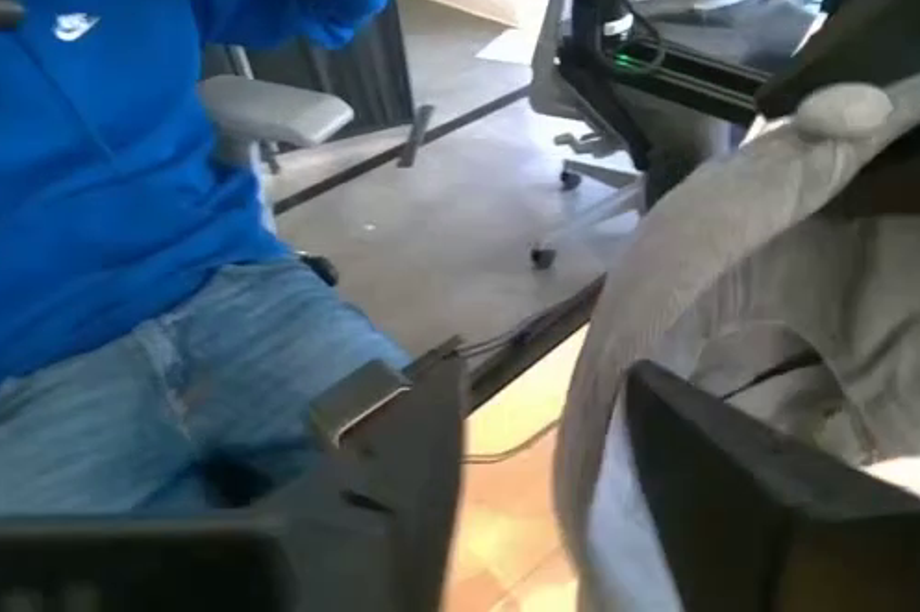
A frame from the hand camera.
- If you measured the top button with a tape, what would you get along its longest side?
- 1.9 centimeters
